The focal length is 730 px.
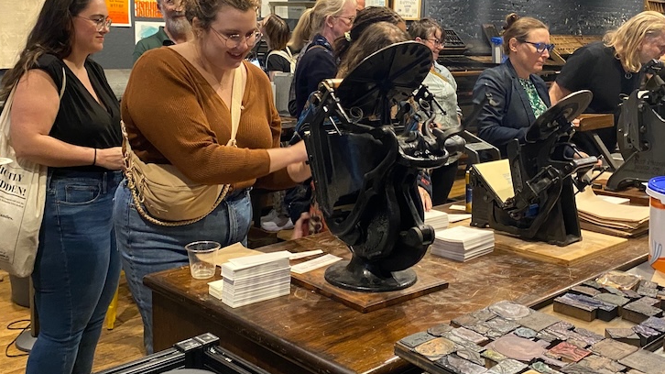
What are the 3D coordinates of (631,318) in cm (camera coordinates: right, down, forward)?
(58, 26, 142)

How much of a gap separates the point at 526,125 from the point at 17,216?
7.45 feet

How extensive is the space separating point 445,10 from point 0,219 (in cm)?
639

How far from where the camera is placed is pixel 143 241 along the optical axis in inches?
81.9

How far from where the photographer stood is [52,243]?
2.40m

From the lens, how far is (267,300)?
1.67m

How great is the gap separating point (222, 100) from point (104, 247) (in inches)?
30.9

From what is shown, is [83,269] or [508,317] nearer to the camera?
[508,317]

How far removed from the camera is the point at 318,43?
3606 mm

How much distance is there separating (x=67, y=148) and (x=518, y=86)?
82.2 inches

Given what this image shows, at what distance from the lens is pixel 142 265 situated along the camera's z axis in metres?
2.09

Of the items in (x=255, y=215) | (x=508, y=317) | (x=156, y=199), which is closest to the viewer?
(x=508, y=317)

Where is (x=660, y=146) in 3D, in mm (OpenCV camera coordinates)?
(1294, -160, 2876)

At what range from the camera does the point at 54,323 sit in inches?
94.8

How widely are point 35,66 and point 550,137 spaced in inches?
65.4

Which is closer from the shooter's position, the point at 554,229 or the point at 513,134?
the point at 554,229

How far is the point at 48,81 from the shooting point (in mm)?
2435

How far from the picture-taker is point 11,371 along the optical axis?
10.6 feet

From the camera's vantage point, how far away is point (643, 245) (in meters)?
2.19

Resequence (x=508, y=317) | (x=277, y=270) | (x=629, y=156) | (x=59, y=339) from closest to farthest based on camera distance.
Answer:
1. (x=508, y=317)
2. (x=277, y=270)
3. (x=59, y=339)
4. (x=629, y=156)

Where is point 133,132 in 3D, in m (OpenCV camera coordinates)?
(-0.55, -0.15, 2.02)

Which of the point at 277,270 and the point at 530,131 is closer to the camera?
the point at 277,270

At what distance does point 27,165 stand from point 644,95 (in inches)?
91.0
